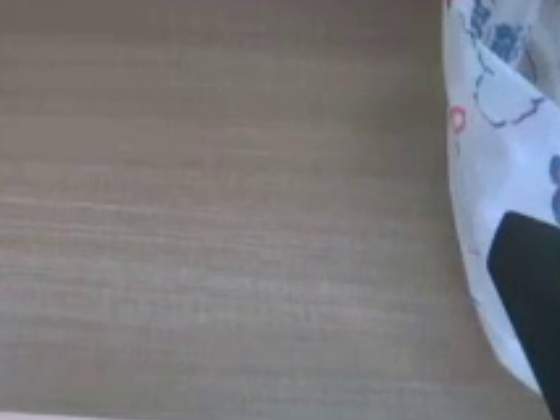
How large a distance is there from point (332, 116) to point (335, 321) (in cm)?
14.3

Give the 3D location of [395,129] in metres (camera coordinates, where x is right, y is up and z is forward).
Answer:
(0.065, 0.046, 0.543)

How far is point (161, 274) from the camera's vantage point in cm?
44.0

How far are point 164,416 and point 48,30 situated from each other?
0.271 metres

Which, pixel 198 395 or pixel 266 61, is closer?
pixel 198 395

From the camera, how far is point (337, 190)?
50.3 centimetres

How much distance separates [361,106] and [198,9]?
124 mm

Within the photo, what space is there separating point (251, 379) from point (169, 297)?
2.28 inches

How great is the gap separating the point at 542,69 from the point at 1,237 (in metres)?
0.352

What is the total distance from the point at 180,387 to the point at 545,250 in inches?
11.58

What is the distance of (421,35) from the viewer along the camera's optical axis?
0.603 m

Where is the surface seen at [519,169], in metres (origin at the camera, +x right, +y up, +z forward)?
(0.100, 0.016, 0.410)

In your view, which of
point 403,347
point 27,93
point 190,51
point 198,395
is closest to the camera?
point 198,395

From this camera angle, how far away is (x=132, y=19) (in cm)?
55.6

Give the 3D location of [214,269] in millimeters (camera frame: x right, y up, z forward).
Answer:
(-34, -31, 450)

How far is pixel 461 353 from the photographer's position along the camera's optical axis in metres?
0.452

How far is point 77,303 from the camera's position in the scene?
418 mm

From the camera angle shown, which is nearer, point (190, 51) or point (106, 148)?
point (106, 148)

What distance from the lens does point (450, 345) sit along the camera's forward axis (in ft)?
1.490

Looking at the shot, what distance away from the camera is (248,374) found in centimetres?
41.5

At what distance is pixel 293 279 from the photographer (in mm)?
457

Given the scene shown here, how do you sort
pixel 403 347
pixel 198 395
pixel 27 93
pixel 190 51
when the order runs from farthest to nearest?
pixel 190 51
pixel 27 93
pixel 403 347
pixel 198 395

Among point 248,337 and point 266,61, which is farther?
point 266,61
